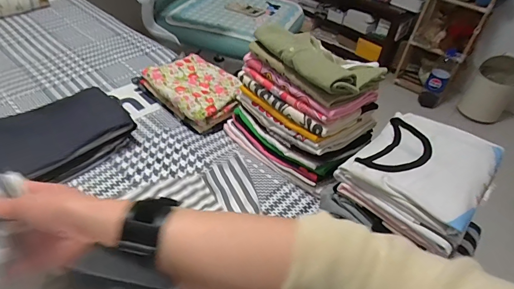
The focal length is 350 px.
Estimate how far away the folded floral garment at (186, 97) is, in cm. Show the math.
Edges: (148, 66), (221, 122)
Real span: about 24.3 cm
Span in the image = sqrt((221 - 148)^2 + (122 - 66)^2) = 92 px
Depth = focal length * real span / span in the image = 350 * 24.3 / 92 = 92.4 cm
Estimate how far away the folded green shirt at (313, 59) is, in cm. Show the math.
Edges: (256, 29), (377, 82)
Real span: about 27.1 cm
Span in the image = sqrt((377 - 256)^2 + (82 - 29)^2) = 132 px
Depth = focal length * real span / span in the image = 350 * 27.1 / 132 = 71.9 cm
